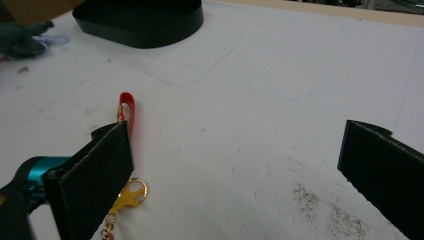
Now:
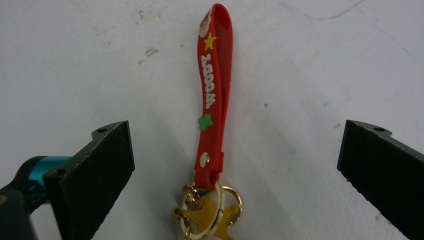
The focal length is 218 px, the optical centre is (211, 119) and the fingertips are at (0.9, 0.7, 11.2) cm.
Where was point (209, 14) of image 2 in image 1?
[119, 98]
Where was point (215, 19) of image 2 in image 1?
[126, 100]
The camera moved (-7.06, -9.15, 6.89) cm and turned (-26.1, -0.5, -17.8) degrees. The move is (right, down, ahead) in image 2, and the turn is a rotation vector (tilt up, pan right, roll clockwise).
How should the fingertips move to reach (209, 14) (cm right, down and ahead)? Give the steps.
Match in image 1: (119, 98)
Lens distortion: small
Without the rotation = (119, 98) rotated by (26.1, 0.5, 17.8) degrees = (133, -49)
Parallax in x = 133 - 209 = -76 px
Pixels from centre = 133 - 211 = -78 px
Depth = (focal length * move right - pixels from centre * move ahead) / parallax = (218 * (-7.06) - (-78) * 6.89) / (-76) = (-1539.08 - (-537.42)) / (-76) = -1001.66 / (-76) = 13.2 cm
Right of the camera = (x - centre x) * depth / focal length = (209 - 211) * 13.2 / 218 = -0.1 cm
Down from the camera = (y - centre y) * depth / focal length = (14 - 119) * 13.2 / 218 = -6.4 cm
From the fingertips = (right, down, depth) - fingertips = (-0.1, -6.4, 13.2) - (0.9, 0.7, 11.2) = (-1.0, -7.1, 2.0) cm
If I closed now, would that point be between the fingertips? no
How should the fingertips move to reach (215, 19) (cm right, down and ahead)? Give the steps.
Match in image 1: (126, 100)
Lens distortion: small
Without the rotation = (126, 100) rotated by (26.1, 0.5, 17.8) degrees = (141, -43)
Parallax in x = 141 - 215 = -74 px
Pixels from centre = 141 - 211 = -70 px
Depth = (focal length * move right - pixels from centre * move ahead) / parallax = (218 * (-7.06) - (-70) * 6.89) / (-74) = (-1539.08 - (-482.3)) / (-74) = -1056.78 / (-74) = 14.3 cm
Right of the camera = (x - centre x) * depth / focal length = (215 - 211) * 14.3 / 218 = 0.3 cm
Down from the camera = (y - centre y) * depth / focal length = (19 - 119) * 14.3 / 218 = -6.6 cm
From the fingertips = (right, down, depth) - fingertips = (0.3, -6.6, 14.3) - (0.9, 0.7, 11.2) = (-0.6, -7.3, 3.1) cm
If I closed now, would that point be between the fingertips? no
